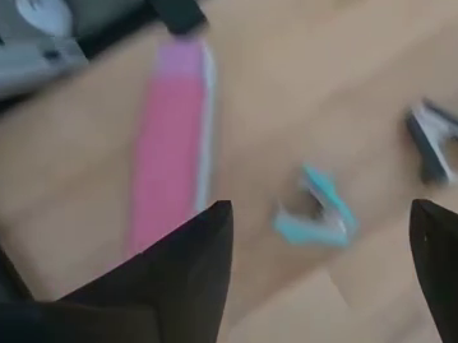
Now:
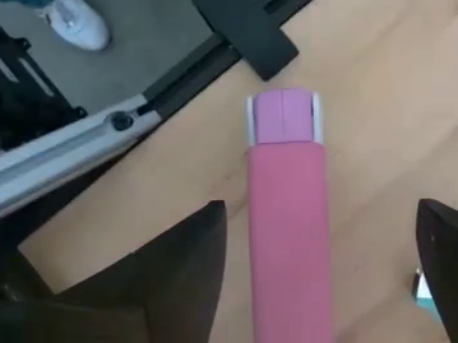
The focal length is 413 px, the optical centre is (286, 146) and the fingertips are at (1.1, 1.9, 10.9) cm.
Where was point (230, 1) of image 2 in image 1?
out of view
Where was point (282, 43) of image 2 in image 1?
[192, 10]
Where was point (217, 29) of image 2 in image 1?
out of view
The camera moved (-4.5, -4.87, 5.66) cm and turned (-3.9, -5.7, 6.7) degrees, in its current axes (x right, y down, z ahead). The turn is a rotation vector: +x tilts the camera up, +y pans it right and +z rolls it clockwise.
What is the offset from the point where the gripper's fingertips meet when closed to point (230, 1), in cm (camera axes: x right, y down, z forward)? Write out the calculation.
Match in image 1: out of view, so can't triangulate
Depth by eye ≈ 23.2 cm
Right of the camera = (x - centre x) · depth / focal length = (230 - 286) · 23.2 / 413 = -3.1 cm
Down from the camera = (y - centre y) · depth / focal length = (1 - 146) · 23.2 / 413 = -8.1 cm
Offset = (right, down, depth) - fingertips = (-3.1, -8.1, 23.2) - (1.1, 1.9, 10.9) = (-4.2, -10.0, 12.3) cm
Between the fingers? no
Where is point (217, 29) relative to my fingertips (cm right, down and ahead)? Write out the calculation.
Match in image 1: out of view, so can't triangulate
Depth by eye ≈ 23.1 cm
Right of the camera = (x - centre x) · depth / focal length = (217 - 286) · 23.1 / 413 = -3.9 cm
Down from the camera = (y - centre y) · depth / focal length = (29 - 146) · 23.1 / 413 = -6.5 cm
Offset = (right, down, depth) - fingertips = (-3.9, -6.5, 23.1) - (1.1, 1.9, 10.9) = (-5.0, -8.4, 12.2) cm
Between the fingers? no
